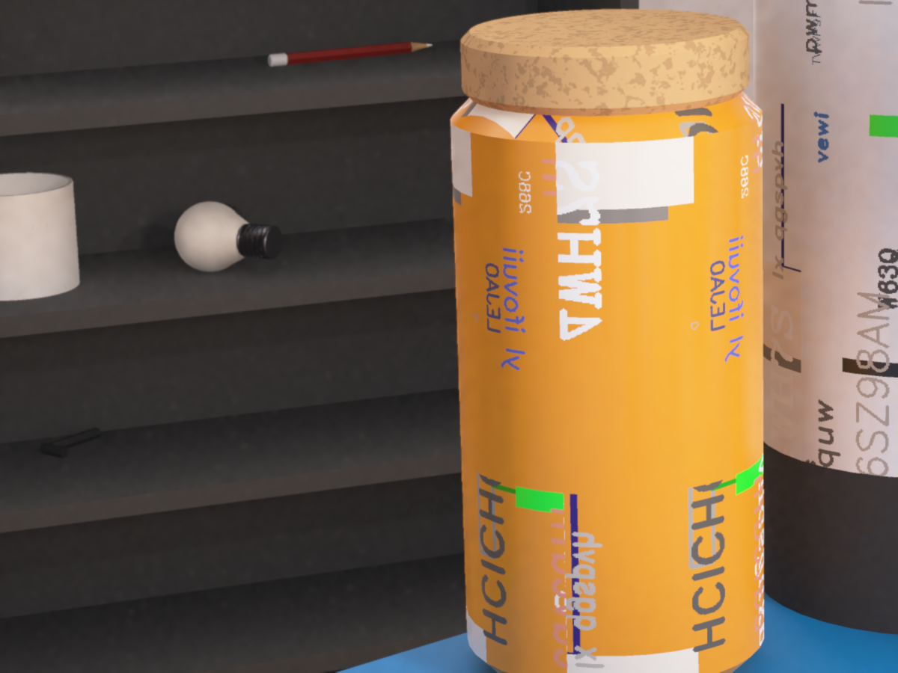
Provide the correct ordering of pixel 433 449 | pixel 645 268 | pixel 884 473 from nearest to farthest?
pixel 645 268, pixel 884 473, pixel 433 449

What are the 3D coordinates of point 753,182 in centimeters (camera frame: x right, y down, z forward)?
(6.8, -3.4, 59.8)

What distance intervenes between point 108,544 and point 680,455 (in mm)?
1608

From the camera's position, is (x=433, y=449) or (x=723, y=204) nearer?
(x=723, y=204)

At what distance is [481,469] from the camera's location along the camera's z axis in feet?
2.011

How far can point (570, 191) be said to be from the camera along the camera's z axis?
580 mm

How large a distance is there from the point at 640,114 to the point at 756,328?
0.200 feet

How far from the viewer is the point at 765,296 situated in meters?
0.662

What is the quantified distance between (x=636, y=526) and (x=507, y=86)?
0.102 m

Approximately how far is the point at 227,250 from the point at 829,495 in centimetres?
137.8

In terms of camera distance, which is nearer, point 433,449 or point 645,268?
point 645,268

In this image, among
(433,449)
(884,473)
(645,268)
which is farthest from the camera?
(433,449)

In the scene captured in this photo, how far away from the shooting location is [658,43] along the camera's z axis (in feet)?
1.895

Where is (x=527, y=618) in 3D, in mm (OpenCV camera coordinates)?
(18, 64, 611)

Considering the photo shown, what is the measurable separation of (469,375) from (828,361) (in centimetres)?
9.2

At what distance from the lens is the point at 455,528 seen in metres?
2.260

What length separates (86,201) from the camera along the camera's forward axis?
82.46 inches

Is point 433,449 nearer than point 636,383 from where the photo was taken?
No

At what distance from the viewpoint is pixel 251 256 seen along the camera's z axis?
200.8cm

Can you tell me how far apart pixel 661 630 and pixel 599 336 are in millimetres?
70

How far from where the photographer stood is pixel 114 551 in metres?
2.167

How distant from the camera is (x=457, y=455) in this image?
2.050 m

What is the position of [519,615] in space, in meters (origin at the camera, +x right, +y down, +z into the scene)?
(0.016, 0.064, 0.612)
